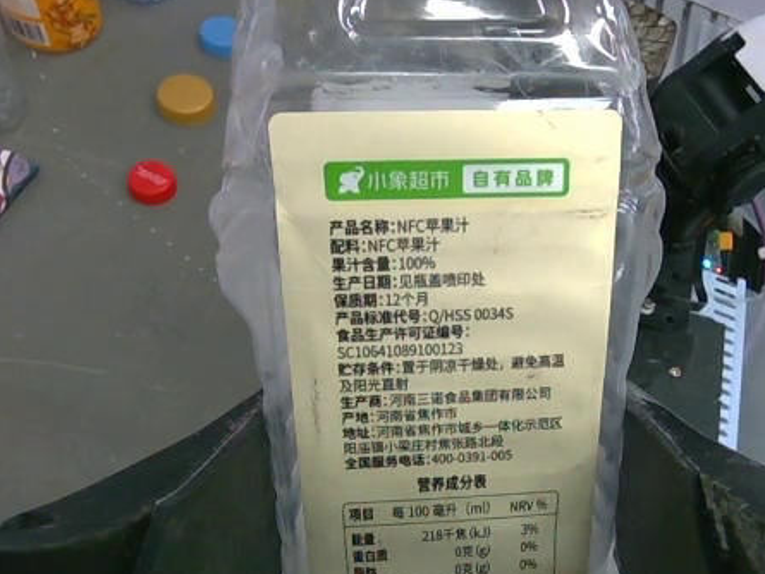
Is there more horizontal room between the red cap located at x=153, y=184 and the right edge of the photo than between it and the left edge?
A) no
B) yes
B

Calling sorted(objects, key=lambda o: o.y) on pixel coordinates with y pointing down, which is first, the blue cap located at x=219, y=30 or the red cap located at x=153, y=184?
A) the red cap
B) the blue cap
B

